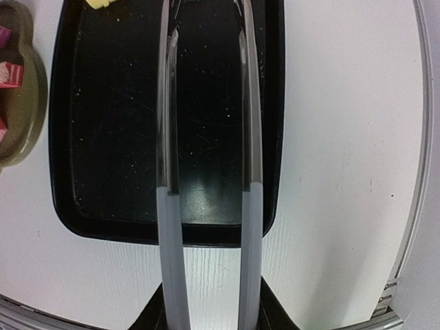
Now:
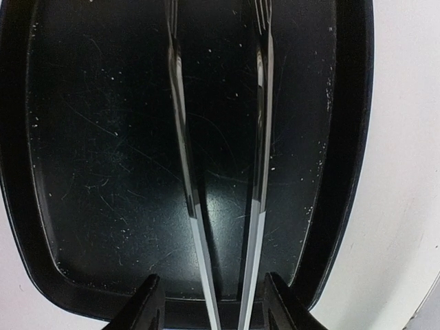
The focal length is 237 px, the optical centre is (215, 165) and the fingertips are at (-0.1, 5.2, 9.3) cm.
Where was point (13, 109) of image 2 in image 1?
[63, 83]
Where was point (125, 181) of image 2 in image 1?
[135, 126]
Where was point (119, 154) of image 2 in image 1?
[133, 109]
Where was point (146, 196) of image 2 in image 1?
[148, 135]
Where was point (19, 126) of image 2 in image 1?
[65, 95]
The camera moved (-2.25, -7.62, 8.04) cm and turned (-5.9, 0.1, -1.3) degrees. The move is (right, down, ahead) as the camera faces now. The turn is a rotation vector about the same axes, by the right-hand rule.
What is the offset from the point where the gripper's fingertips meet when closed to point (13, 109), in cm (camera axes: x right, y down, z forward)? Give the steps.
Same point in image 1: (63, 83)
Lens distortion: too large to triangulate
Depth ≈ 12.0 cm
Right of the camera ≈ -14.1 cm
Down from the camera ≈ -3.9 cm
Offset = (right, down, depth) − fingertips = (-14.1, -3.9, 12.0) − (-0.1, 5.2, 9.3) = (-14.0, -9.1, 2.7) cm
Between the fingers? no
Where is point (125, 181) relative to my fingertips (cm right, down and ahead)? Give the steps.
Same point in image 1: (135, 126)
Lens distortion: small
Without the rotation = (135, 126) rotated by (5.9, -0.1, 1.3) degrees = (134, 99)
Parallax in y = 99 − 181 = -82 px
Pixels from centre = 99 − 165 = -66 px
Depth = (focal length × move down − pixels from centre × move ahead) ÷ parallax = (237 × (-7.62) − (-66) × 8.04) ÷ (-82) = (-1805.94 − (-530.64)) ÷ (-82) = -1275.3 ÷ (-82) = 15.6 cm
Right of the camera ≈ -6.2 cm
Down from the camera ≈ 1.1 cm
Offset = (right, down, depth) − fingertips = (-6.2, 1.1, 15.6) − (-0.1, 5.2, 9.3) = (-6.1, -4.1, 6.3) cm
Between the fingers? no
